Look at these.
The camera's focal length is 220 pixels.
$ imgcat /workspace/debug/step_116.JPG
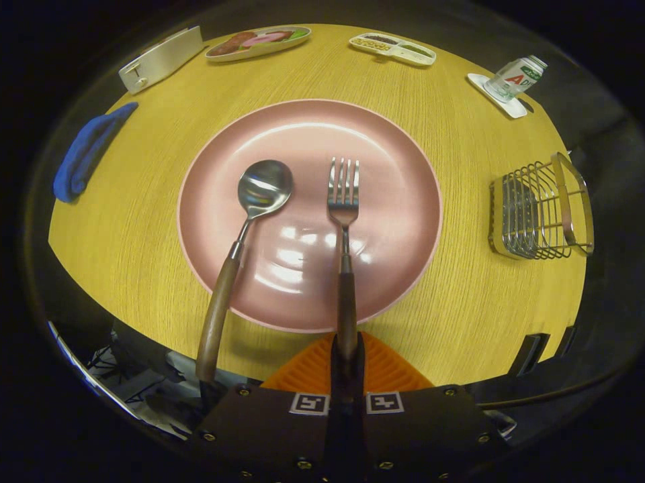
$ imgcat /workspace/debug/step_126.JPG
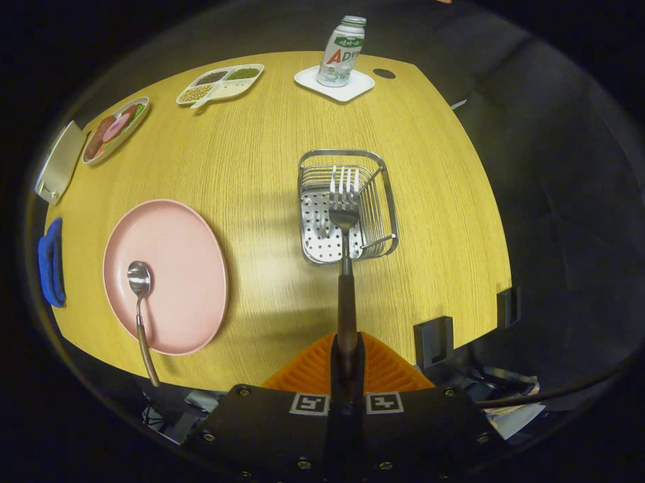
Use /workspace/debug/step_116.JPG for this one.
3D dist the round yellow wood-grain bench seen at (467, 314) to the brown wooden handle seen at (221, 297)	22.5 centimeters
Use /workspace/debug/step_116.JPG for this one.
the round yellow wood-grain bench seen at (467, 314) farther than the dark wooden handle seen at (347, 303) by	4.4 centimeters
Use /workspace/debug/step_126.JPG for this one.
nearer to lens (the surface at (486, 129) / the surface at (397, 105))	The surface at (397, 105)
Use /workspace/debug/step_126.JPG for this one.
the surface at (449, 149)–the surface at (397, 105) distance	15.7 centimeters
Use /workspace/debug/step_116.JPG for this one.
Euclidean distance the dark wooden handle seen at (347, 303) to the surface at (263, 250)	8.3 centimeters
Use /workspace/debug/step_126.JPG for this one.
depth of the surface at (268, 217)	26.3 centimeters
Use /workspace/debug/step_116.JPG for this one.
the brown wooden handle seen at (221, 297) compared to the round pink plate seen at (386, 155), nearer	The brown wooden handle
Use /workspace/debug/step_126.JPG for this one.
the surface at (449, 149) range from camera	34.0 centimeters
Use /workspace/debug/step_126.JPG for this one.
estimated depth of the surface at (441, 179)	31.8 centimeters
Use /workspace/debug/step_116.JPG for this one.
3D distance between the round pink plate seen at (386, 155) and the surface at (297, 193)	9.1 centimeters
